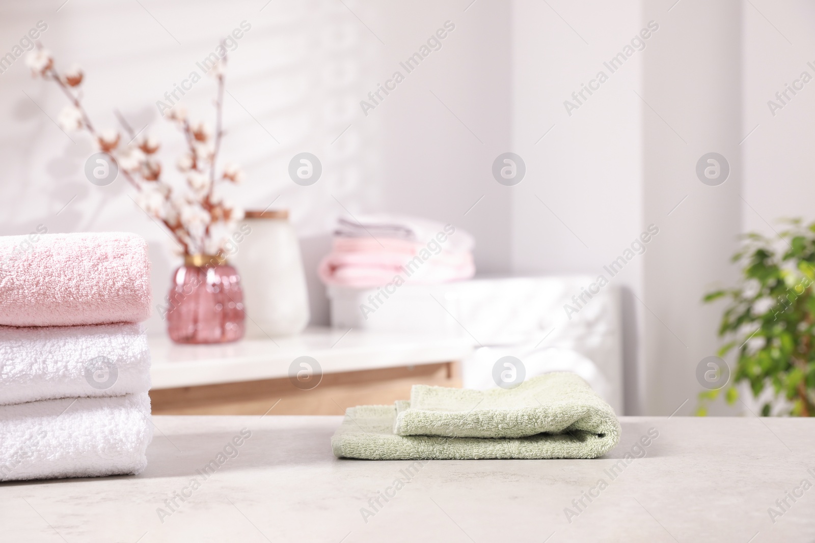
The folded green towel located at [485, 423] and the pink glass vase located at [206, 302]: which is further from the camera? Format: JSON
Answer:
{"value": "pink glass vase"}
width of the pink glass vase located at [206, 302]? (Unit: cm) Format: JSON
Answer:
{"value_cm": 12.1}
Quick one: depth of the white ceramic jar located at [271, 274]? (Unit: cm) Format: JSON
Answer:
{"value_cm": 188.7}
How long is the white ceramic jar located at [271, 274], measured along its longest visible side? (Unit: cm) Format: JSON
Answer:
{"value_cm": 21.4}
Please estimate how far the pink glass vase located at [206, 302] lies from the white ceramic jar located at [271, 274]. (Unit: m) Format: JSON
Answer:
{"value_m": 0.142}
